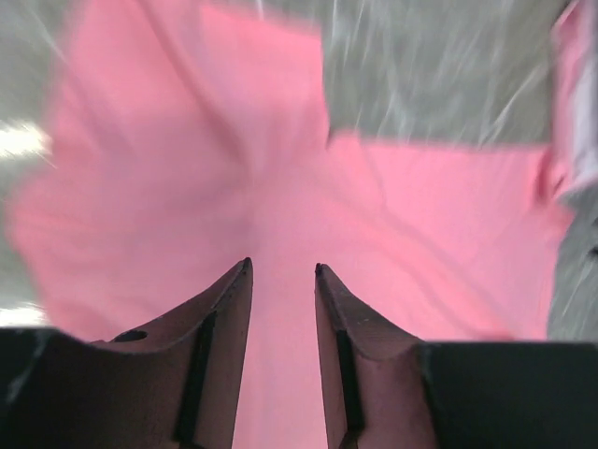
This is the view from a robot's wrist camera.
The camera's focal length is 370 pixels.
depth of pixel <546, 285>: 49 cm
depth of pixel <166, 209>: 23 cm
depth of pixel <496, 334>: 45 cm
